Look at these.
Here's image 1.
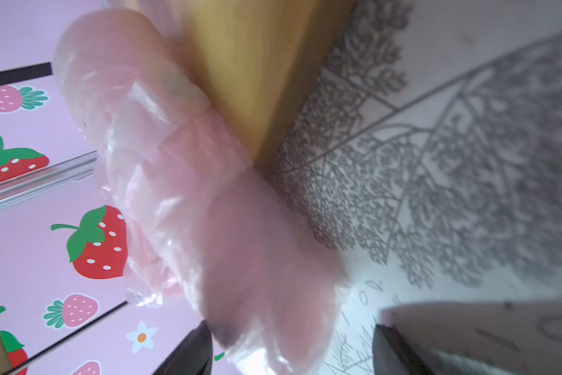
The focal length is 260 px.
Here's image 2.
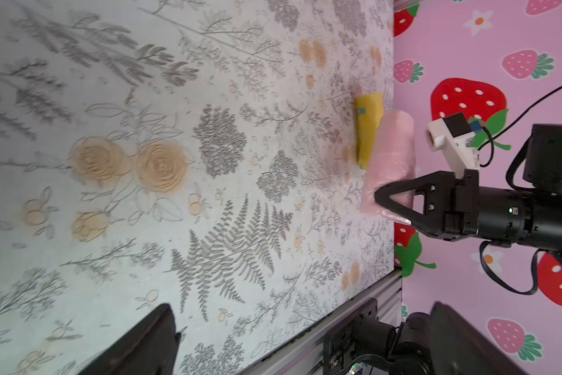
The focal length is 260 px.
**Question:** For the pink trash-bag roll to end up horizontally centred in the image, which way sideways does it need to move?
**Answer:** left

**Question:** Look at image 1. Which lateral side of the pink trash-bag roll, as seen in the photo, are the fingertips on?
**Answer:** right

